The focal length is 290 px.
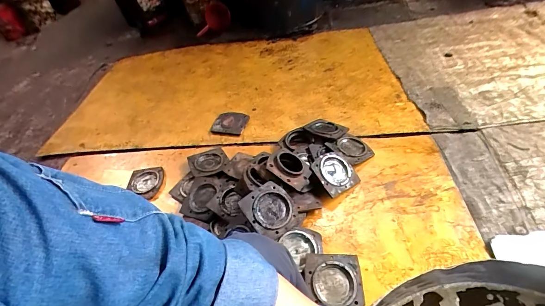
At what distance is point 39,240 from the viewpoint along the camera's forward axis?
19.0cm

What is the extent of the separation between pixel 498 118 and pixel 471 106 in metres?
0.15

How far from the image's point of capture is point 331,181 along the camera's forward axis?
45.30 inches

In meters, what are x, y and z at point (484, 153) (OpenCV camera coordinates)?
(0.866, 0.001, 1.193)

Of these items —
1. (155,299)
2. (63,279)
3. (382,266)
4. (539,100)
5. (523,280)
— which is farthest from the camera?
(539,100)

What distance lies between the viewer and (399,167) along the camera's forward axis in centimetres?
121.7

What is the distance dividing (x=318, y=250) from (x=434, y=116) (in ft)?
3.08

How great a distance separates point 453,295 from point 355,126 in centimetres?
112.7

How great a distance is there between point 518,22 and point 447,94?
1.19m

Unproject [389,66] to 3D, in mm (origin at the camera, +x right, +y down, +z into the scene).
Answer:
(828, -612, 2057)

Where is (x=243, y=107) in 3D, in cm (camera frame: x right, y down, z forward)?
(-23.4, -36.2, 231.8)

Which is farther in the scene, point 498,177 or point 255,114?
point 255,114

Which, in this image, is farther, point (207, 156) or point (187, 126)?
point (187, 126)

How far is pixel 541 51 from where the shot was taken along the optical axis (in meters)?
1.74

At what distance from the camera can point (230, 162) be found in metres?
1.42

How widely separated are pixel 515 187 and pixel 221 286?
1.19m

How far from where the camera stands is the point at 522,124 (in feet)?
4.18

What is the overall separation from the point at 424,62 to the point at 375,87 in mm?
352

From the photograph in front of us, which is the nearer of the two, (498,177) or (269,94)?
(498,177)

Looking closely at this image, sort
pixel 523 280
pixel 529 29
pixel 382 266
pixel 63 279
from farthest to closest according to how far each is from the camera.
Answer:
pixel 529 29
pixel 382 266
pixel 523 280
pixel 63 279

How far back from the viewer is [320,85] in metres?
2.38

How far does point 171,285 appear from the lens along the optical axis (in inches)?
10.21

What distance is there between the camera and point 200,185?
1.28 m
